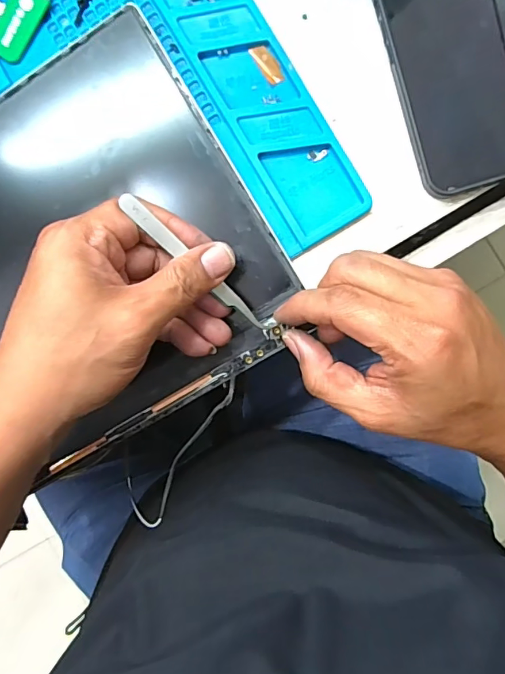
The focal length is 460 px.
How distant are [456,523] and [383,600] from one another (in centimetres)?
11.2

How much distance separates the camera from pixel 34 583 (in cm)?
113.5

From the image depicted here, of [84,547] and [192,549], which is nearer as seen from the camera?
[192,549]

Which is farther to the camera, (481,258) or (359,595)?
(481,258)

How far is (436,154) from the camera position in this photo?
267mm

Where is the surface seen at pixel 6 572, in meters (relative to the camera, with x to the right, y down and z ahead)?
(-0.595, 0.568, 1.097)

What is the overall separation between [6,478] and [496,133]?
1.044 ft

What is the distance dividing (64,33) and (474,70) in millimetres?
250

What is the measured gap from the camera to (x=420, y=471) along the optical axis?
0.421 m

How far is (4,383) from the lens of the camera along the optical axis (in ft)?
0.677

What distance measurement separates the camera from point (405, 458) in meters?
0.424

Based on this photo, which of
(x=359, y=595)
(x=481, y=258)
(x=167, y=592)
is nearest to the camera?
(x=359, y=595)

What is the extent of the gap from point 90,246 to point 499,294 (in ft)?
3.212

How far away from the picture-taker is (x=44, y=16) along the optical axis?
0.914ft

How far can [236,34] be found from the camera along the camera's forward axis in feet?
0.894

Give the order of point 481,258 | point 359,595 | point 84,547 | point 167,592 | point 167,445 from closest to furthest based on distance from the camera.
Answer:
1. point 359,595
2. point 167,592
3. point 84,547
4. point 167,445
5. point 481,258

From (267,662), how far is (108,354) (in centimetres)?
15.7

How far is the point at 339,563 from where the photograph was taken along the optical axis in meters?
0.250

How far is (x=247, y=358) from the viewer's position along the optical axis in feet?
0.931

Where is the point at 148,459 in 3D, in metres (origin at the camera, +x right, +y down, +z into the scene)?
(-0.141, 0.164, 0.616)

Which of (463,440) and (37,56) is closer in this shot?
(463,440)

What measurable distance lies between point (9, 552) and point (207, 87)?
1.202 meters

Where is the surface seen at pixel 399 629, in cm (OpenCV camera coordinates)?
(6.6, 13.1, 21.4)
